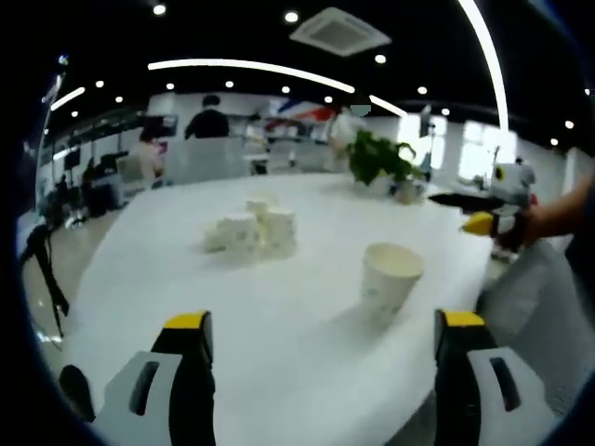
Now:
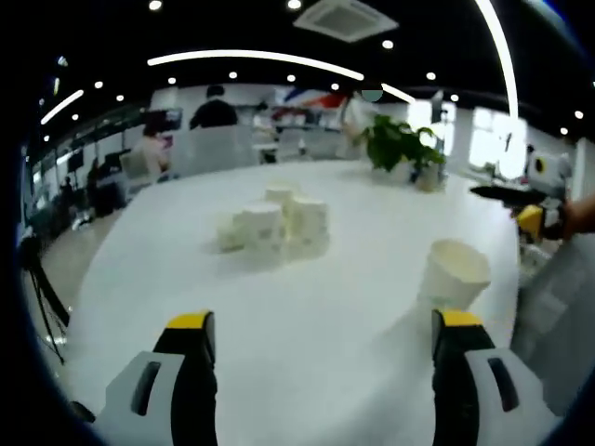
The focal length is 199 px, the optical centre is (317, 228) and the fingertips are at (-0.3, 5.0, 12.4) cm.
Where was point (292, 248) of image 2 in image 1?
[265, 251]
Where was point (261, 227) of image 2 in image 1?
[238, 230]
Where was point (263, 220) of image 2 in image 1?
[240, 226]
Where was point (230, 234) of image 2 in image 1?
[215, 237]
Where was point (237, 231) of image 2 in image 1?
[221, 235]
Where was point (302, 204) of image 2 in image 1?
[273, 214]
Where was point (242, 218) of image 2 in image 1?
[224, 224]
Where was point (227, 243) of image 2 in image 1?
[212, 245]
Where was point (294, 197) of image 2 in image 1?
[267, 208]
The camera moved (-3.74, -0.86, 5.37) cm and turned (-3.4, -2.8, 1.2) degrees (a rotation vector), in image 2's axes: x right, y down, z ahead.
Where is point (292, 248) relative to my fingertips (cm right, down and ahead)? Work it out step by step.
Same point in image 1: (265, 251)
Lens distortion: too large to triangulate
Estimated depth ≈ 28.8 cm
Right of the camera = (x − centre x) × depth ÷ focal length = (292 − 317) × 28.8 ÷ 199 = -3.6 cm
Down from the camera = (y − centre y) × depth ÷ focal length = (248 − 228) × 28.8 ÷ 199 = 2.9 cm
From the fingertips = (right, down, depth) − fingertips = (-3.6, 2.9, 28.8) − (-0.3, 5.0, 12.4) = (-3.3, -2.1, 16.4) cm
Would closing now pinch that exact spot? no
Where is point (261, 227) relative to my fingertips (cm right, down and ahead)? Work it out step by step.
Same point in image 1: (238, 230)
Lens distortion: too large to triangulate
Estimated depth ≈ 23.8 cm
Right of the camera ≈ -6.9 cm
Down from the camera ≈ -0.2 cm
From the fingertips = (right, down, depth) − fingertips = (-6.9, -0.2, 23.8) − (-0.3, 5.0, 12.4) = (-6.6, -5.2, 11.4) cm
Would closing now pinch that exact spot? no
